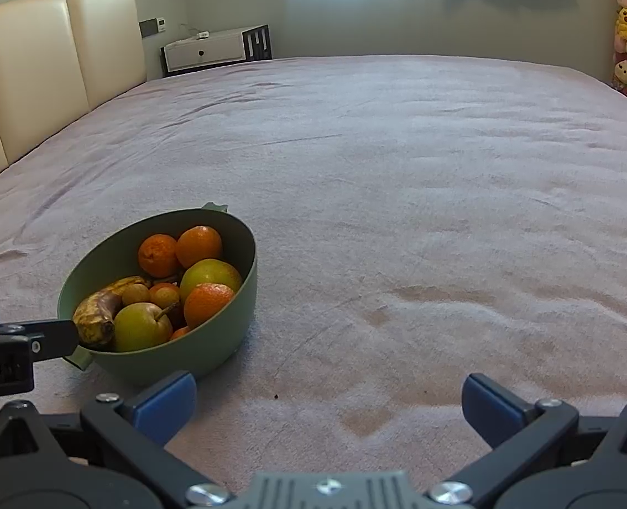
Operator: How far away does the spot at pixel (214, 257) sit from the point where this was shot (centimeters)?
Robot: 38.8 centimeters from the camera.
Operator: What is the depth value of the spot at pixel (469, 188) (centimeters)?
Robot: 52.6 centimeters, roughly.
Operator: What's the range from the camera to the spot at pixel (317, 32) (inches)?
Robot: Estimated at 81.4 inches.
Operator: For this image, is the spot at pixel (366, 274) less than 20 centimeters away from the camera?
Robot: no
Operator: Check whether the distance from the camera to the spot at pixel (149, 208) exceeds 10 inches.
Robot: yes
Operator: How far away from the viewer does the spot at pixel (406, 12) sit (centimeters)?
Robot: Around 191.9 centimeters.
